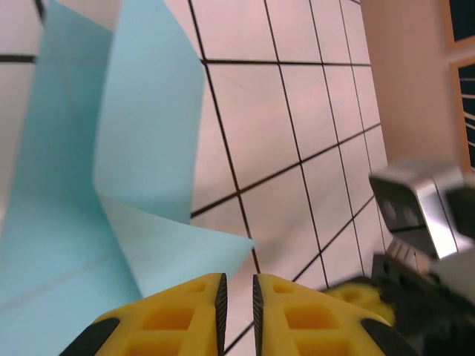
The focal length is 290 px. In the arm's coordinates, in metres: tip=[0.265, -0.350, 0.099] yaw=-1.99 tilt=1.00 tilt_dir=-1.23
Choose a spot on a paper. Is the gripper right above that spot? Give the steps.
Paper: at (67, 272)
Spot straight below the gripper: (111, 263)
Gap right in the picture ≈ -0.021 m
Gap up in the picture ≈ -0.003 m
Picture right, in the arm's axes = (cos(yaw), sin(yaw)) = (cos(-1.99), sin(-1.99)) = (-0.407, -0.913)
Picture up, in the arm's axes = (-sin(yaw), cos(yaw)) = (0.913, -0.407)
Move = gap right · picture right + gap up · picture up = -0.021 · (-0.407, -0.913) + (-0.003) · (0.913, -0.407) = (0.006, 0.020) m
Target = tip + move = (0.265, -0.350) + (0.006, 0.020) = (0.271, -0.330) m
Length of the move = √(0.006² + 0.020²) = 0.021 m
Lined up (within 0.02 m)? 0.021 ≥ 0.02, so no
